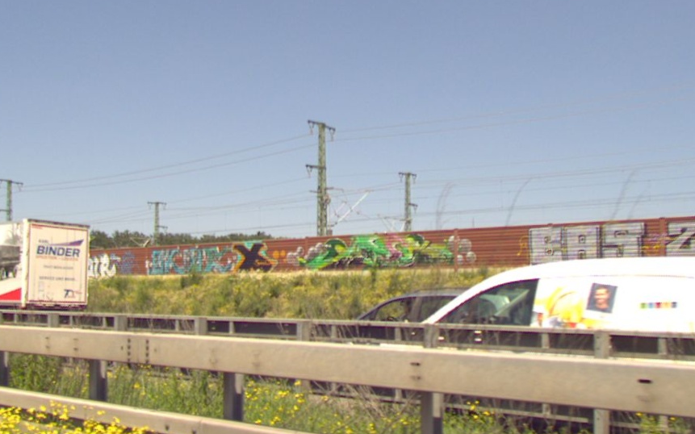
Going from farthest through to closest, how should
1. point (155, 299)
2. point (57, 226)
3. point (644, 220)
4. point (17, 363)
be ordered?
point (155, 299)
point (644, 220)
point (57, 226)
point (17, 363)

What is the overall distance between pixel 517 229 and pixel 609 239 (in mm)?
4435

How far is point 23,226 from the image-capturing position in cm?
2649

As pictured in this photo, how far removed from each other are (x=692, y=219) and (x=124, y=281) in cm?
2388

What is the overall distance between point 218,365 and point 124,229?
34.9 feet

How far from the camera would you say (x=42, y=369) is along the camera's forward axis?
7.63 m

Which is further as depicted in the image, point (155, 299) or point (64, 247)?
point (155, 299)

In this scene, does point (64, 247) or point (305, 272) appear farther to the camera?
point (305, 272)

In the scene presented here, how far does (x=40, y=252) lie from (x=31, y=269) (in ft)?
2.58

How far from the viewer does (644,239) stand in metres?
36.7

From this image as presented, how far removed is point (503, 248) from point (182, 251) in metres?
23.7

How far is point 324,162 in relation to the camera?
59.8m

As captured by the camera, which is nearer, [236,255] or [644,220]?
[644,220]

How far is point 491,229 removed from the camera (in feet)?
135

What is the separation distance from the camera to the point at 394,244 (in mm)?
44415

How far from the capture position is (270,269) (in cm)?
4951

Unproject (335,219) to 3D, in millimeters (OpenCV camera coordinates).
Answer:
(-1039, 144, 62368)

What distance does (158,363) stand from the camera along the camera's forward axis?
60.8ft

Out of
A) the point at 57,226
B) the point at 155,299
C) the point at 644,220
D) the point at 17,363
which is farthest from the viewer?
the point at 155,299

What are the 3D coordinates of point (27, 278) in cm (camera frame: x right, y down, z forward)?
(-1081, 200, 2620)

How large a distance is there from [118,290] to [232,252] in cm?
2525

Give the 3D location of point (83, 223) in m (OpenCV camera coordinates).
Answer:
(-8.69, 0.21, 25.79)

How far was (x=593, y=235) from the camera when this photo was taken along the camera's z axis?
38145 mm
